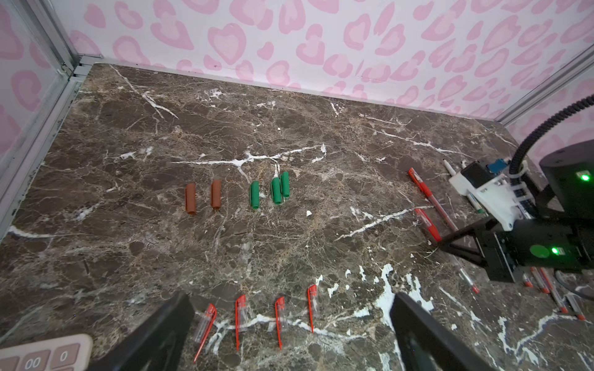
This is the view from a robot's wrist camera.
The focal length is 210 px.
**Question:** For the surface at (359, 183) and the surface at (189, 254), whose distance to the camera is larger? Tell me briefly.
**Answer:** The surface at (359, 183), by depth.

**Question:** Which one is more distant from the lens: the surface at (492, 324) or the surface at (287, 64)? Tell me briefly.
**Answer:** the surface at (287, 64)

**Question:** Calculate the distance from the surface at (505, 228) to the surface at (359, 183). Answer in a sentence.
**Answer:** The distance is about 0.207 meters.

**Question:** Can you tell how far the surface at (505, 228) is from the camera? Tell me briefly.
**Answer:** 0.288 meters, roughly.

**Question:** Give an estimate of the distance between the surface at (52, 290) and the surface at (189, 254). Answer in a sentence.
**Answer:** It's about 0.134 meters.

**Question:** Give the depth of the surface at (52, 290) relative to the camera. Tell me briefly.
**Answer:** Somewhere near 0.220 meters.

